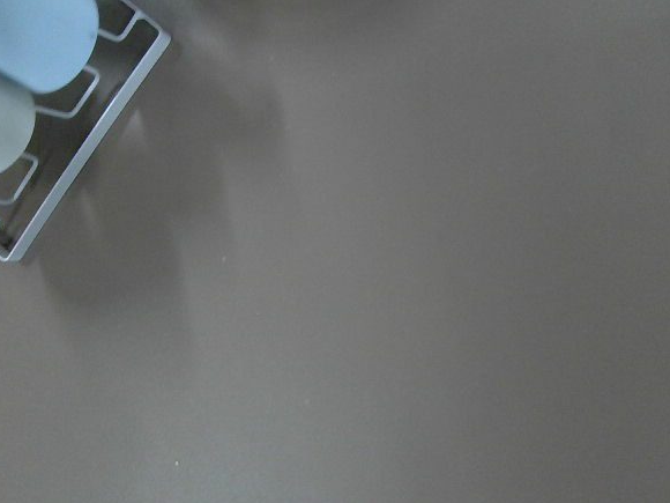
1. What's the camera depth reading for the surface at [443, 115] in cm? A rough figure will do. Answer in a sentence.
Looking through the camera, the surface at [443, 115] is about 37 cm away.
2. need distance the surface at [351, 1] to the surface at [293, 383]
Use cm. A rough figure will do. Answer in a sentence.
The surface at [293, 383] lies at a distance from the surface at [351, 1] of about 28 cm.
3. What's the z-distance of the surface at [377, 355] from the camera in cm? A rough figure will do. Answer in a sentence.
The camera is separated from the surface at [377, 355] by 38 cm.
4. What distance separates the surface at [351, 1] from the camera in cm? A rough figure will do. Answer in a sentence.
In this image, the depth of the surface at [351, 1] is roughly 38 cm.
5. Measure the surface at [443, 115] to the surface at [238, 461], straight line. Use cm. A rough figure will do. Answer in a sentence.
In the real scene, the surface at [443, 115] and the surface at [238, 461] are separated by 30 cm, point to point.
